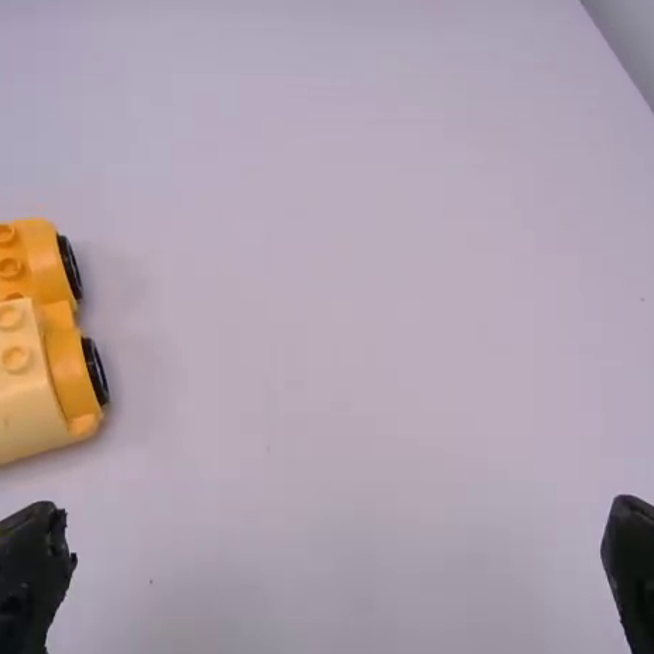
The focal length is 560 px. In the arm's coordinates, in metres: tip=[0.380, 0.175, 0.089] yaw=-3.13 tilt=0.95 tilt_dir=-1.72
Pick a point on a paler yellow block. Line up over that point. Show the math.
Paler yellow block: pixel (9, 386)
Spot straight below the gripper: (266, 575)
Gap right in the image ≈ -0.088 m
Gap up in the image ≈ 0.053 m
Image right, in the arm's axes = (cos(yaw), sin(yaw)) = (cos(-3.13), sin(-3.13)) = (-1.000, -0.012)
Image up, in the arm's axes = (-sin(yaw), cos(yaw)) = (0.012, -1.000)
Move = gap right × image right + gap up × image up = -0.088 × (-1.000, -0.012) + 0.053 × (0.012, -1.000) = (0.089, -0.052) m
New position = tip + move = (0.380, 0.175) + (0.089, -0.052) = (0.469, 0.123) m
Length of the move = √(0.089² + (-0.052)²) = 0.103 m
Lined up before the move (within 0.02 m)? 0.103 ≥ 0.02, so no
